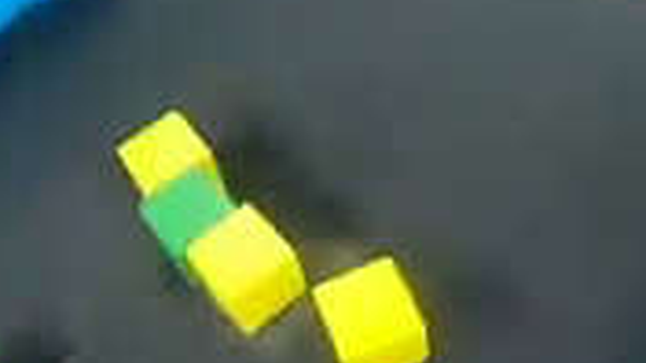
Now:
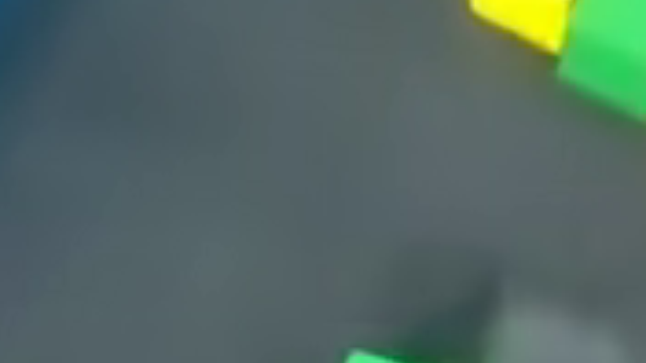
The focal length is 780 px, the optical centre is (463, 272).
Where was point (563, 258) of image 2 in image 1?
[111, 354]
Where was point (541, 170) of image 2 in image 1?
[125, 299]
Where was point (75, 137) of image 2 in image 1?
out of view
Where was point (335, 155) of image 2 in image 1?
[36, 256]
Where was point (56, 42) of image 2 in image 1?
out of view
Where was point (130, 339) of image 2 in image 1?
out of view
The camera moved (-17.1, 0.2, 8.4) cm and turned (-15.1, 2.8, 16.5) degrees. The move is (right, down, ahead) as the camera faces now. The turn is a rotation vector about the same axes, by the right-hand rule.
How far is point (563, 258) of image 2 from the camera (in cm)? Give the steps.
Match in image 1: (111, 354)
Lens distortion: too large to triangulate
Depth ≈ 19.4 cm
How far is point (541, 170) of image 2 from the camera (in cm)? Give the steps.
Match in image 1: (125, 299)
Lens distortion: too large to triangulate
Depth ≈ 19.9 cm
